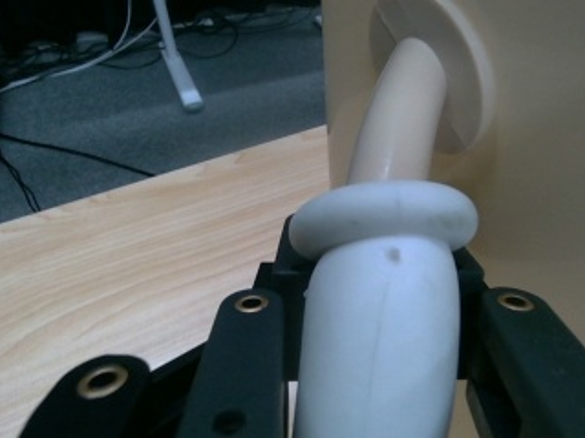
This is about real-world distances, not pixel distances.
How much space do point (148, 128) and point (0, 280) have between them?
3.893ft

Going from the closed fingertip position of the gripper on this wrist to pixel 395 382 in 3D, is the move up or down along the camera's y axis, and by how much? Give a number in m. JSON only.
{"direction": "down", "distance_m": 0.019}

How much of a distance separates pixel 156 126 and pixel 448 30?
1425 millimetres

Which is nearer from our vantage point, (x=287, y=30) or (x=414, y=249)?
(x=414, y=249)

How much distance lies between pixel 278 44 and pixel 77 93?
84.2 cm

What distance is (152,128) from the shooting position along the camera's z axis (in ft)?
4.62

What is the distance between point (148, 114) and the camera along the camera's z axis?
1457mm

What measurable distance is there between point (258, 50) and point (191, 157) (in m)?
0.72

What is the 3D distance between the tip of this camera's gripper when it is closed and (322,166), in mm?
280

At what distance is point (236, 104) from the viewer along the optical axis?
149.8cm

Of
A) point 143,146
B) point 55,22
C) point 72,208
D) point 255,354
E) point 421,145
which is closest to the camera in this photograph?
point 255,354

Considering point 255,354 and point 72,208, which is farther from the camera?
point 72,208

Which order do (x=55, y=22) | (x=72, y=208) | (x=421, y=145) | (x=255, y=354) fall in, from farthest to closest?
(x=55, y=22)
(x=72, y=208)
(x=421, y=145)
(x=255, y=354)

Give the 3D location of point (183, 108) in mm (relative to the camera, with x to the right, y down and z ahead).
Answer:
(-394, -404, 1479)

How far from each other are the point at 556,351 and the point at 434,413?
0.02m

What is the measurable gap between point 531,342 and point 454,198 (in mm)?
32

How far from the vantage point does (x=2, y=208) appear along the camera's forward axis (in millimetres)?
1178

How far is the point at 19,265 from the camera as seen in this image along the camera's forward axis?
0.32m

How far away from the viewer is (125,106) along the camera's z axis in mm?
1488

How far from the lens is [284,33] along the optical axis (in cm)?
185.1

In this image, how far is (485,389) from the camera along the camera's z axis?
7.1cm

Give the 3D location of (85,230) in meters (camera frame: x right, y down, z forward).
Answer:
(-0.171, 0.010, 0.339)

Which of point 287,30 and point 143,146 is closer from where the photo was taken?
point 143,146

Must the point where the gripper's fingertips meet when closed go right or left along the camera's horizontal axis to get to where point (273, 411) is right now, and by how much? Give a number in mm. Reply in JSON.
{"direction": "left", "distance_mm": 20}

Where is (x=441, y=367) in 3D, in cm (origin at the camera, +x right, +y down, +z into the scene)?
(2.6, 2.6, 6.7)

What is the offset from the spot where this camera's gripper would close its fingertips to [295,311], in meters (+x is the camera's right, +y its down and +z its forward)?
(-0.017, 0.012, -0.029)

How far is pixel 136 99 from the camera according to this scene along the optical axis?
1.51 metres
